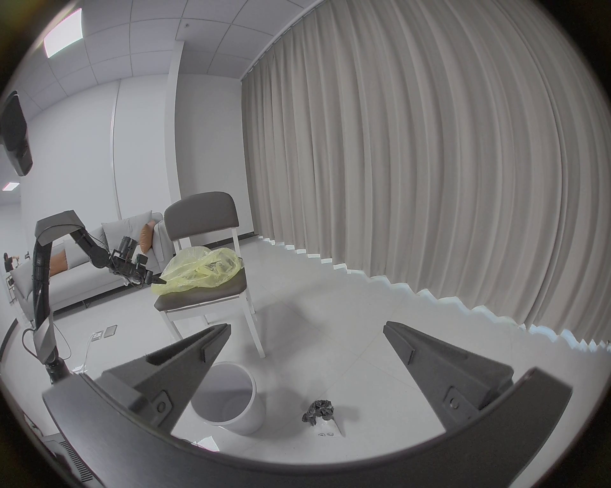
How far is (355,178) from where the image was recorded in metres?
1.200

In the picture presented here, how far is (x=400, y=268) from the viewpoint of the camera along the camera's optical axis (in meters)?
1.101

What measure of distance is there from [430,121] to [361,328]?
1.250 metres

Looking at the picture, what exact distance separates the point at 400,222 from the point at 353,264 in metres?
0.578

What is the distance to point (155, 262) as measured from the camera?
4.496ft

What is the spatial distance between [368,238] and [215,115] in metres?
2.914

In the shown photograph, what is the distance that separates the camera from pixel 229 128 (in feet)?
7.343

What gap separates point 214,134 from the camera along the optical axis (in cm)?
212.2

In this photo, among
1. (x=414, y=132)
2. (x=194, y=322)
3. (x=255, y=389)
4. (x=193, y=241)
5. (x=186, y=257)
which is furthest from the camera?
(x=193, y=241)

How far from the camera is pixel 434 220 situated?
2.747ft

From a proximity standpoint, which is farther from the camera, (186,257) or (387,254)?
(387,254)

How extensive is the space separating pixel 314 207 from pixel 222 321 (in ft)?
4.304

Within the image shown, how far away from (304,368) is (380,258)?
37.75 inches

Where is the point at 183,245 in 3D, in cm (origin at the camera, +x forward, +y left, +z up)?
(163.0, 138.5, -0.9)

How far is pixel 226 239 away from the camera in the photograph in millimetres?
2627

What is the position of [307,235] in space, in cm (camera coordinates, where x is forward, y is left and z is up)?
(182.5, -3.2, 10.3)

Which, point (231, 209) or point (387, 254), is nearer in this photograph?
point (231, 209)

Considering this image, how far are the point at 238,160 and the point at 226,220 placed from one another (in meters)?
2.216

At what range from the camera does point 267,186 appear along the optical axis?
7.192 ft

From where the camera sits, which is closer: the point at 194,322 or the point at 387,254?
the point at 194,322

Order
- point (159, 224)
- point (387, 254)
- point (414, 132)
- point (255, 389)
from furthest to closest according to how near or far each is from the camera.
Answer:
point (159, 224), point (387, 254), point (414, 132), point (255, 389)

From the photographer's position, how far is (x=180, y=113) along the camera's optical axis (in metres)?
1.680

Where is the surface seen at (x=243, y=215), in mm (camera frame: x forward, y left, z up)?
(2734, 1062, 502)
